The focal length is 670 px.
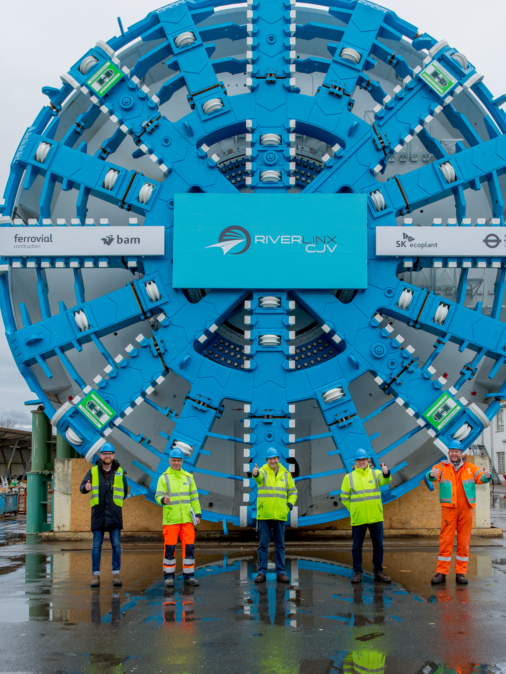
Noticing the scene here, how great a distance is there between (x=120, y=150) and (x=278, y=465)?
6.80m

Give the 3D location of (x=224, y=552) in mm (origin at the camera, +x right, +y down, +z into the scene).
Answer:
(-436, 3305, 10285)

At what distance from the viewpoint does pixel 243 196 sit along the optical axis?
10902 millimetres

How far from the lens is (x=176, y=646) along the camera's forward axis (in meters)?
5.05

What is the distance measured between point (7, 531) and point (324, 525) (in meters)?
7.91

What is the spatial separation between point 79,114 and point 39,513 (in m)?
7.33

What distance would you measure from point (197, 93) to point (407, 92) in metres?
3.52

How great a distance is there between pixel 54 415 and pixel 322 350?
453 cm

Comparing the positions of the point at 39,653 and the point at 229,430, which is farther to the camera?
the point at 229,430

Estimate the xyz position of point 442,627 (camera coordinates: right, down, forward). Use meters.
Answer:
(1.58, 2.42, 5.56)

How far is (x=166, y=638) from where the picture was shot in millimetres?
5297

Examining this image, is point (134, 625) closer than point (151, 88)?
Yes

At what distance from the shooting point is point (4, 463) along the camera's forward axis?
4289cm

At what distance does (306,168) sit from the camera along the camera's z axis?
1187cm

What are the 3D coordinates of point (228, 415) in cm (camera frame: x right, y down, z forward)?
(-42, 136, 1164)

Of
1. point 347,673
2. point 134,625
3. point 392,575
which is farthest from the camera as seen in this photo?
point 392,575

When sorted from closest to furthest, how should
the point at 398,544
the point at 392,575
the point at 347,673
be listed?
the point at 347,673 < the point at 392,575 < the point at 398,544

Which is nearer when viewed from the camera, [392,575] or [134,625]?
[134,625]

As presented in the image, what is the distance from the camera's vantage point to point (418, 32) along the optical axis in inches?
453

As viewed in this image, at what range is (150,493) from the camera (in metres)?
10.6

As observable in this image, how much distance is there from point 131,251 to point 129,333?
1.59 metres

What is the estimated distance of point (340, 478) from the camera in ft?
37.9

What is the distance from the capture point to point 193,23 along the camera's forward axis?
11524mm
